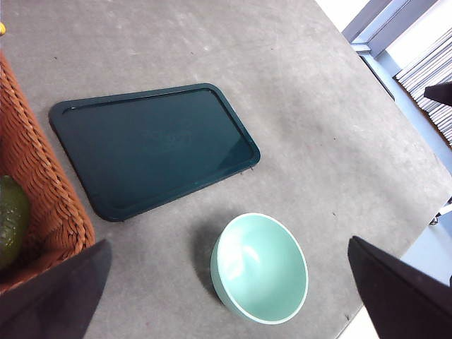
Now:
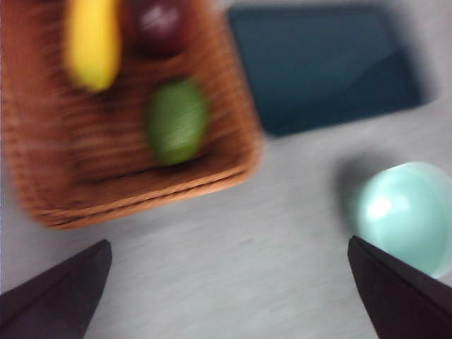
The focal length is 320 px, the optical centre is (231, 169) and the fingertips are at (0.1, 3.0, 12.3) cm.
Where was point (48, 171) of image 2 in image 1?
out of view
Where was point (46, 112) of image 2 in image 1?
out of view
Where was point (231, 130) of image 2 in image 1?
[58, 223]
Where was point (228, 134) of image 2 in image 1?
[57, 229]
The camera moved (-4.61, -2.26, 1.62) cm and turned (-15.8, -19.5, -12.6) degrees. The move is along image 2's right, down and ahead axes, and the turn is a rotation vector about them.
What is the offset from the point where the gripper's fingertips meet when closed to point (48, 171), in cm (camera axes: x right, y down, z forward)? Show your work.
Same point in image 1: out of view, so can't triangulate
Estimated depth ≈ 25.9 cm
Right of the camera = (x - centre x) * depth / focal length = (48 - 231) * 25.9 / 320 = -14.8 cm
Down from the camera = (y - centre y) * depth / focal length = (171 - 169) * 25.9 / 320 = 0.2 cm
Offset = (right, down, depth) - fingertips = (-14.8, 0.2, 25.9) - (0.1, 3.0, 12.3) = (-14.9, -2.8, 13.6) cm
Between the fingers? no
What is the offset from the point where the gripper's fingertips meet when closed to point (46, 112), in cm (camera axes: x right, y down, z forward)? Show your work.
Same point in image 1: out of view, so can't triangulate
Estimated depth ≈ 28.3 cm
Right of the camera ≈ -16.2 cm
Down from the camera ≈ -5.0 cm
Offset = (right, down, depth) - fingertips = (-16.2, -5.0, 28.3) - (0.1, 3.0, 12.3) = (-16.3, -8.0, 16.0) cm
Between the fingers? no
